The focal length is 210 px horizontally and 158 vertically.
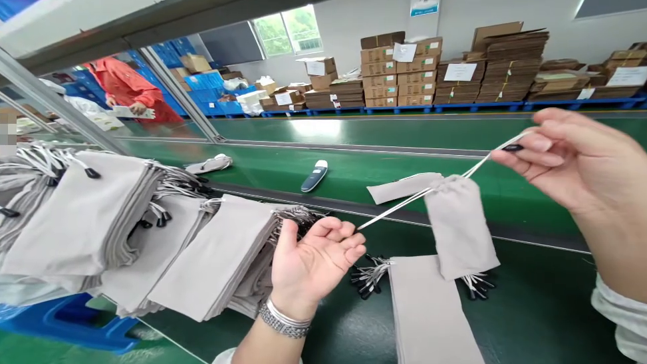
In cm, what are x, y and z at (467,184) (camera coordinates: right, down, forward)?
(14.9, 0.3, 20.0)

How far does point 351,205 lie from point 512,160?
0.33m

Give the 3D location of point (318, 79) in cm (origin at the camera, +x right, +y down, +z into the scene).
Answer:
(-5.1, -222.5, 366.7)

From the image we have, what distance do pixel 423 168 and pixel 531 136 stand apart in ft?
1.33

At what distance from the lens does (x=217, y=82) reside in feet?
15.77

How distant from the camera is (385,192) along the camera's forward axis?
470 mm

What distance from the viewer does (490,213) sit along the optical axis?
370mm

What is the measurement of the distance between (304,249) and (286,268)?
0.03 m

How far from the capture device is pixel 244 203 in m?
0.31

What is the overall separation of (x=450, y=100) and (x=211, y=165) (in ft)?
10.87

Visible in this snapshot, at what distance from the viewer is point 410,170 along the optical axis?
57.4 centimetres

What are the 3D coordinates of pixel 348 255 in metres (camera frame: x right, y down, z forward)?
(0.031, 0.121, 0.248)

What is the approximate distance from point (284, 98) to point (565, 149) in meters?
4.19

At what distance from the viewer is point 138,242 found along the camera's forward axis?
0.32m

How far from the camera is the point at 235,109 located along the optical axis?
4.80 metres

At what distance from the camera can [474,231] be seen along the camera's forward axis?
0.21 meters

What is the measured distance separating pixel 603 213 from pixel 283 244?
302 millimetres

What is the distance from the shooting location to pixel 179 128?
2170 mm
